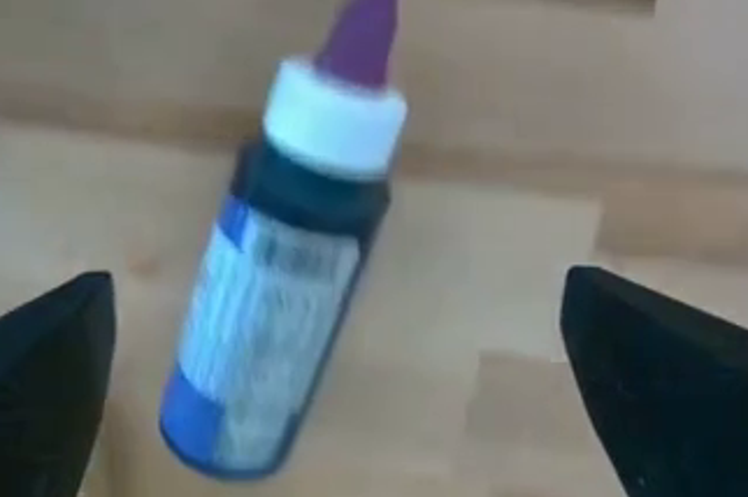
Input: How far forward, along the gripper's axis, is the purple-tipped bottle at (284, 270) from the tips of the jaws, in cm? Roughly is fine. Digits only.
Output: 4
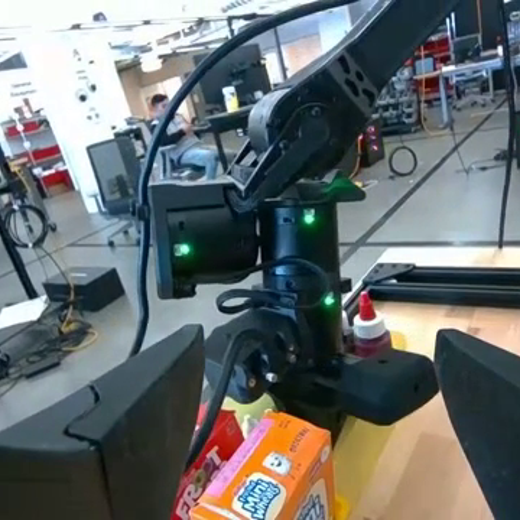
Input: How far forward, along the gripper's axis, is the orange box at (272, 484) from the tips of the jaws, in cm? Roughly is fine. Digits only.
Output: 8
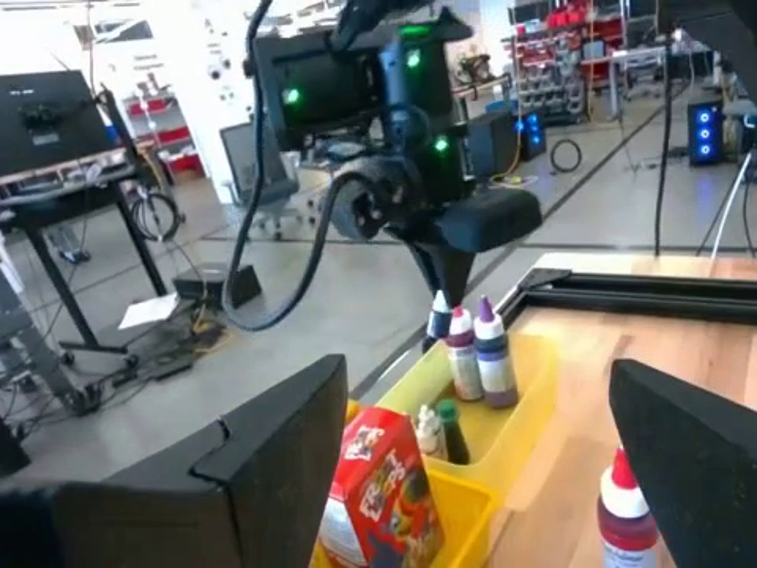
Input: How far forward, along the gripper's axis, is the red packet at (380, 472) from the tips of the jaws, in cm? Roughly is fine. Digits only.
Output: 16
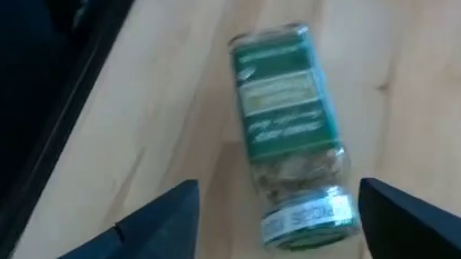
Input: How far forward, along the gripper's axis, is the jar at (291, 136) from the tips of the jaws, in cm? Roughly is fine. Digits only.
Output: 5
